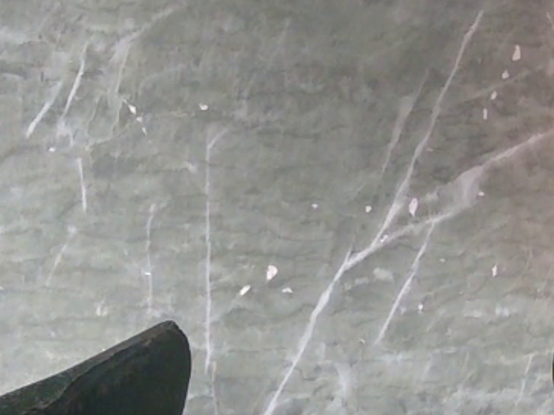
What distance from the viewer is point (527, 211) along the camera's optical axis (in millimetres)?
289

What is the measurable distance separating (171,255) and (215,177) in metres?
0.036

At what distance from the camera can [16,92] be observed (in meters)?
0.270

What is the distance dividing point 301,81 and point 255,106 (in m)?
0.021

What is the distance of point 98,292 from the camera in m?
0.276

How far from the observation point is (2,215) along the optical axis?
0.272 metres

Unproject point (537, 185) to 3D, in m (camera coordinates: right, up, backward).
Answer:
(0.119, 0.011, -0.288)

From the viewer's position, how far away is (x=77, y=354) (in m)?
0.276

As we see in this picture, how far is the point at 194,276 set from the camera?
27.8cm

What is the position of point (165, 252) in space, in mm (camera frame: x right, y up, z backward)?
(-43, -19, -277)

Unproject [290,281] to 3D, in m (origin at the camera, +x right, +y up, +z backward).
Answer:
(0.007, -0.031, -0.282)

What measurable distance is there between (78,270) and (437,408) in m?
0.164

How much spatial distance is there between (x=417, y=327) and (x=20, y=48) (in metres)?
0.193

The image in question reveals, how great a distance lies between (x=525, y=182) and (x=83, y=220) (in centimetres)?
18.8

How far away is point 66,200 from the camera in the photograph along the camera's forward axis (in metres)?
0.273

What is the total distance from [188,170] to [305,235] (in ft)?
0.178

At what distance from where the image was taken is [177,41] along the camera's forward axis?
0.899 ft

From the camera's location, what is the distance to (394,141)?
28.2 cm
